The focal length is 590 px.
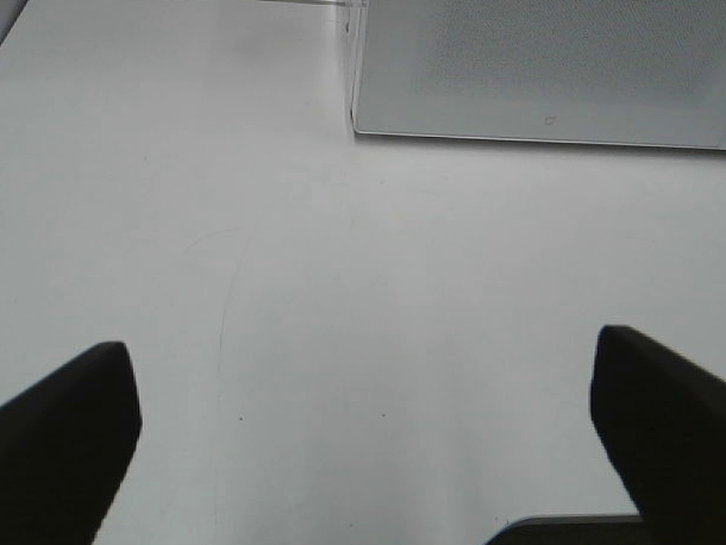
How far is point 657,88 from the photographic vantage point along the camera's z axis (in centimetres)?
45.9

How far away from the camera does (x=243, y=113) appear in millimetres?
519

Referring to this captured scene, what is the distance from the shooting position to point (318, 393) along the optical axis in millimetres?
364

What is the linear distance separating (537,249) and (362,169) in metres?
0.154

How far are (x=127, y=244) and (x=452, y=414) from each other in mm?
254

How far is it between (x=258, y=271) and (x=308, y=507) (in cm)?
16.2

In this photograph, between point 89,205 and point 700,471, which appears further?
point 89,205

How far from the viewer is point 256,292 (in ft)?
1.330

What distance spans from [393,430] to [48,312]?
0.234 meters

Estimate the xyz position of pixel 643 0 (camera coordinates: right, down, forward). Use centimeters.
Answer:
(19.4, -18.9, 40.1)

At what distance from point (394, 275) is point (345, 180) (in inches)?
4.01

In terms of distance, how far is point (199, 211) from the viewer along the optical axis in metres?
0.447

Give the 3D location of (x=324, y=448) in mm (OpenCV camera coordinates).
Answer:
(-22, 100, 344)

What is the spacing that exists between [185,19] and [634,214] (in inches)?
18.73

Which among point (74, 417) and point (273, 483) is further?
point (273, 483)

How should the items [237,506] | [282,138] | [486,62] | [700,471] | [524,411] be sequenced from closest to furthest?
[700,471], [237,506], [524,411], [486,62], [282,138]

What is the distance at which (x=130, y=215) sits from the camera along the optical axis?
0.439 meters

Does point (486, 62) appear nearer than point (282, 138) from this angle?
Yes

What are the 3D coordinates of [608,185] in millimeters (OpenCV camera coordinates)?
(204, -73, 486)

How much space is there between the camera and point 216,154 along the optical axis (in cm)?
48.5

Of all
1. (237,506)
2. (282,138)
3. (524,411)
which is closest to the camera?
(237,506)

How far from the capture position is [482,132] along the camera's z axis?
0.493 meters

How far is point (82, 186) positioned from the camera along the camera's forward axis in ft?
1.492
